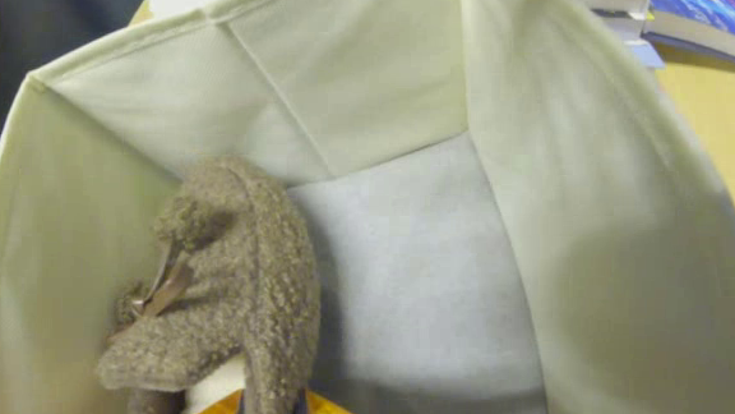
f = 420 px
Looking at the spot at pixel <88, 93> and the spot at pixel <499, 244>, what sits nearer the lens is the spot at pixel <88, 93>.
The range from the camera to the spot at pixel <437, 406> is 18.4 cm.
The estimated depth of the spot at pixel <304, 146> from the camera is 21.7 cm.
